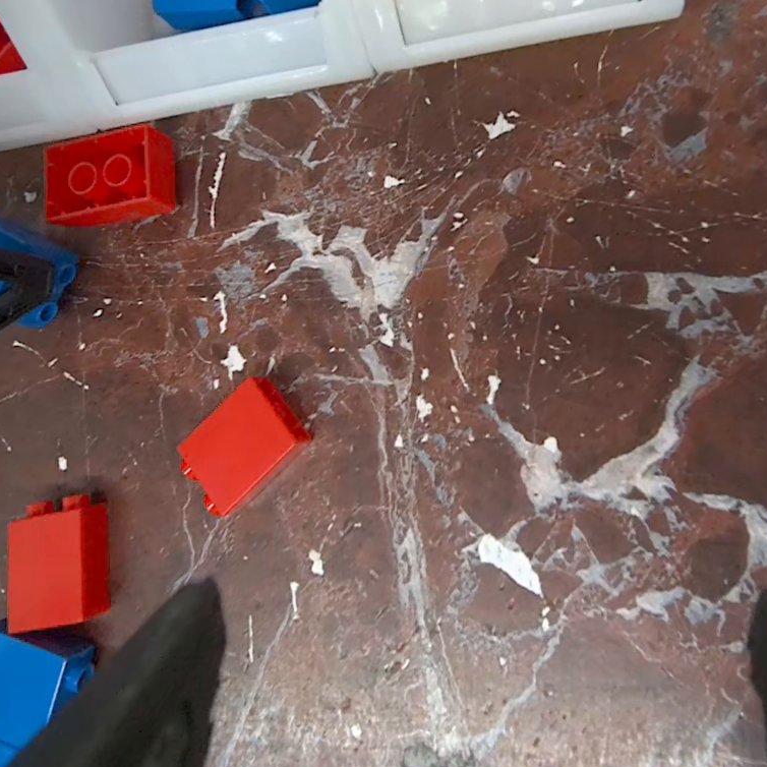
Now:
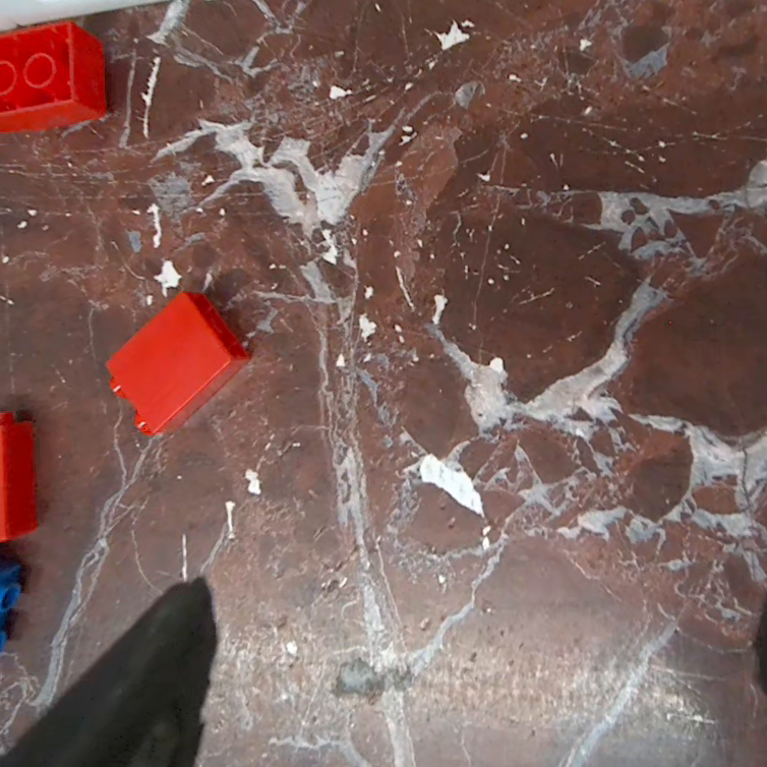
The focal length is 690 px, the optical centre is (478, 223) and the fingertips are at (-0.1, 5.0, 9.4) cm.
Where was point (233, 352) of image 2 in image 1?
[295, 433]
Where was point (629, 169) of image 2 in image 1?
[673, 249]
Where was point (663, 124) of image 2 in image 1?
[705, 205]
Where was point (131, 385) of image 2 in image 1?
[200, 467]
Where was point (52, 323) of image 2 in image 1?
[124, 408]
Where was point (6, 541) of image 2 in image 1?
[82, 622]
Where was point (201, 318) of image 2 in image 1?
[266, 401]
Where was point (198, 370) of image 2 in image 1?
[263, 452]
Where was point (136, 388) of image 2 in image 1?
[205, 470]
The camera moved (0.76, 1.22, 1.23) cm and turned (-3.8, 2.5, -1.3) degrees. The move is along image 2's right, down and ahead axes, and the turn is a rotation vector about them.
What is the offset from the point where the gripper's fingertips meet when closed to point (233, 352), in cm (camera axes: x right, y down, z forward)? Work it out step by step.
Match in image 1: (295, 433)
Lens distortion: small, but non-square pixels can throw off triangulation
Depth ≈ 25.1 cm
Right of the camera ≈ -8.9 cm
Down from the camera ≈ 4.4 cm
From the fingertips = (right, down, depth) - fingertips = (-8.9, 4.4, 25.1) - (-0.1, 5.0, 9.4) = (-8.8, -0.6, 15.7) cm
Between the fingers? no
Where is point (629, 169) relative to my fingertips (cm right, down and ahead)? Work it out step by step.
Match in image 1: (673, 249)
Lens distortion: small, but non-square pixels can throw off triangulation
Depth ≈ 25.7 cm
Right of the camera = (x - centre x) · depth / focal length = (629 - 478) · 25.7 / 690 = 5.6 cm
Down from the camera = (y - centre y) · depth / focal length = (169 - 223) · 25.7 / 690 = -2.0 cm
From the fingertips = (right, down, depth) - fingertips = (5.6, -2.0, 25.7) - (-0.1, 5.0, 9.4) = (5.7, -7.0, 16.3) cm
Between the fingers? no
